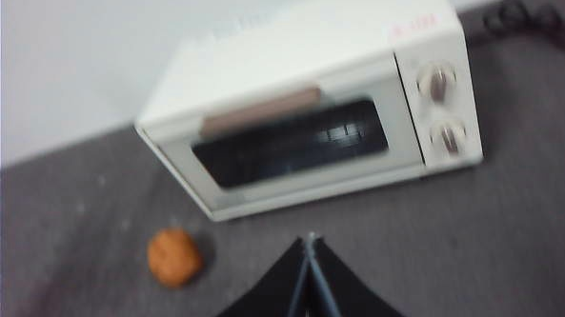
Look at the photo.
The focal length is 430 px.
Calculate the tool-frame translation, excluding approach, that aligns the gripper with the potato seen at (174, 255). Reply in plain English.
You'd move 16.8cm to the left and 22.3cm down.

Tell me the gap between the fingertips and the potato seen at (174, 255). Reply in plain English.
approx 43.6cm

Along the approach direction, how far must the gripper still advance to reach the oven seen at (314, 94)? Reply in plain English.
Roughly 30.4cm.

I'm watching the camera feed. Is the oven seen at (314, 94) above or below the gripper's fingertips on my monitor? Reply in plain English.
The oven seen at (314, 94) appears above the gripper's fingertips in the image.

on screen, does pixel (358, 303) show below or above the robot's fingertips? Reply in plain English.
In the picture, pixel (358, 303) is below the robot's fingertips.

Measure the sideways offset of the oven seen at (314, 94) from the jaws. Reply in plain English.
It comes to 0.3cm to the right.

